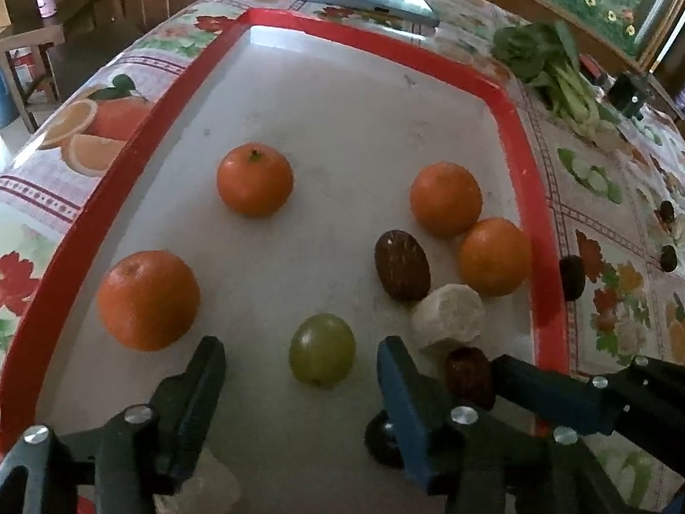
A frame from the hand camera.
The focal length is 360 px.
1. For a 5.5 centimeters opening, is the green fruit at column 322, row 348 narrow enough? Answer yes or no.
yes
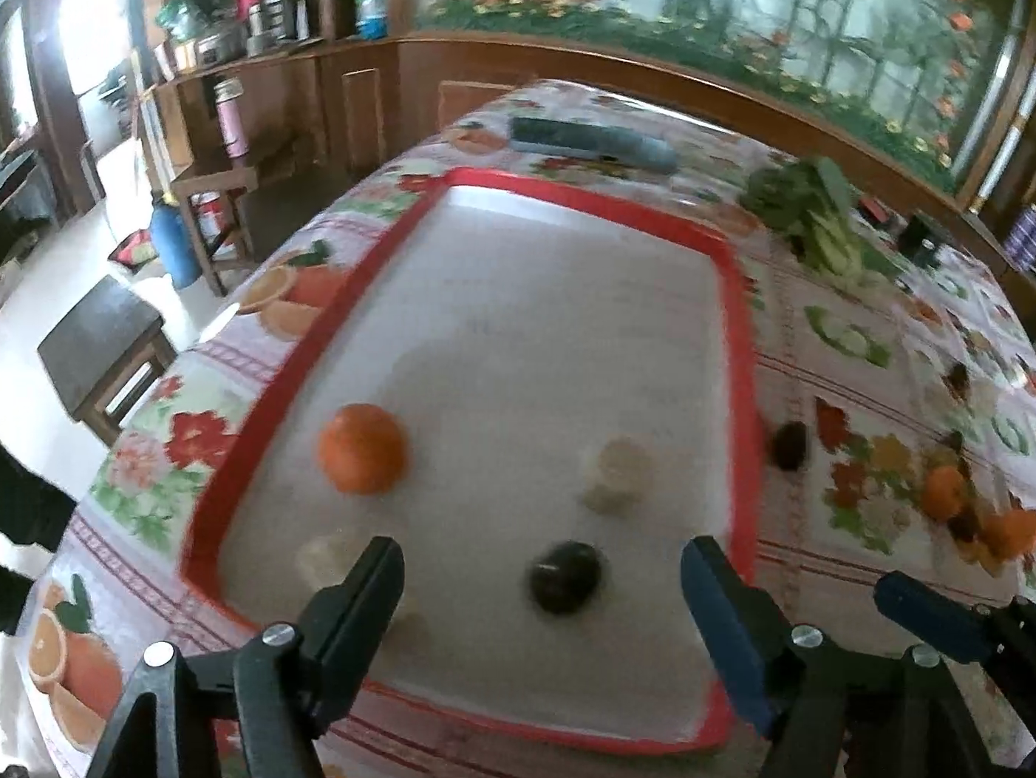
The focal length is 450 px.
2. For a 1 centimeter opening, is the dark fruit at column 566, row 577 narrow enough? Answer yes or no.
no
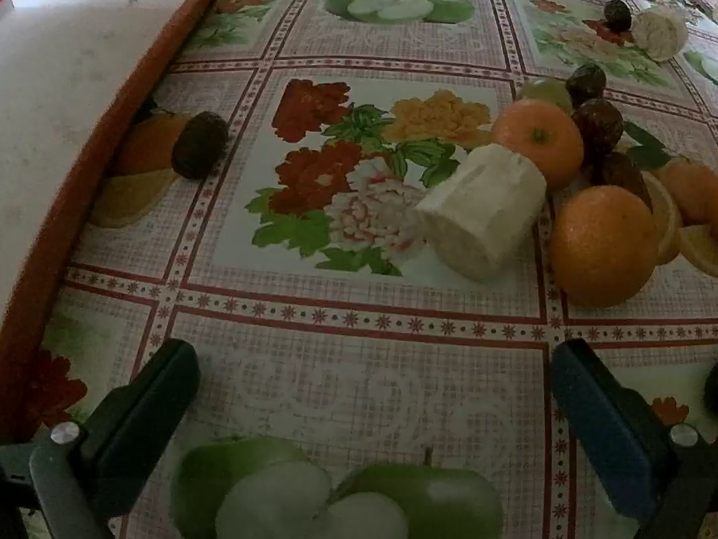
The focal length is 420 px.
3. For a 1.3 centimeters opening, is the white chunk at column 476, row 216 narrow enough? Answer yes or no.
no
